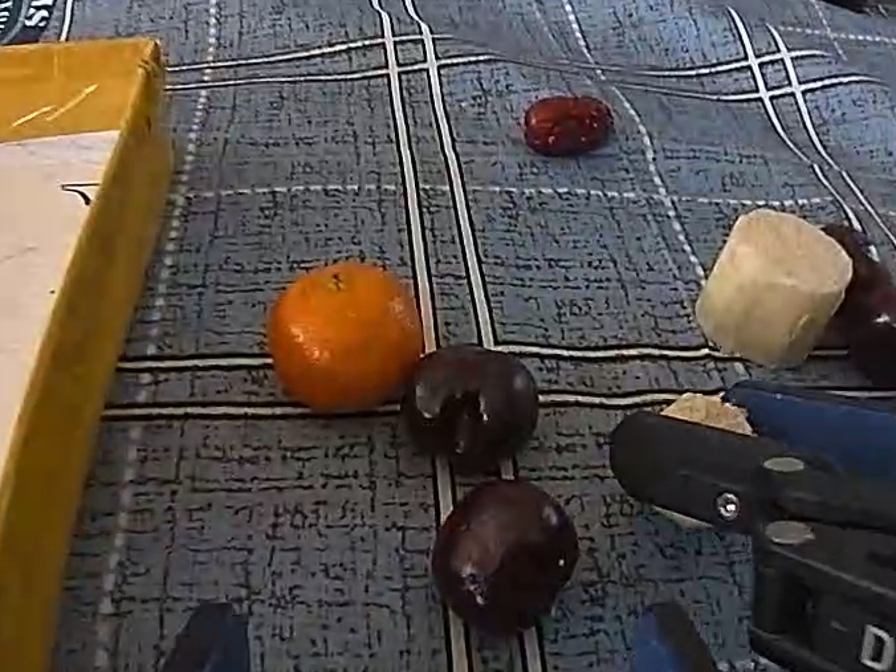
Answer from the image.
Operator: So if the dark plum @ [505, 556] were to go to where the orange mandarin @ [346, 337] is, what's that move in the camera's left/right, up/down and forward/back?
A) right 32 mm; up 43 mm; forward 25 mm
B) left 32 mm; down 43 mm; forward 25 mm
C) left 32 mm; up 43 mm; forward 25 mm
D) right 32 mm; down 43 mm; forward 25 mm
Robot: C
Operator: Given a 10 mm finger opening, is the dark plum too wide?
A) Yes
B) No
Robot: A
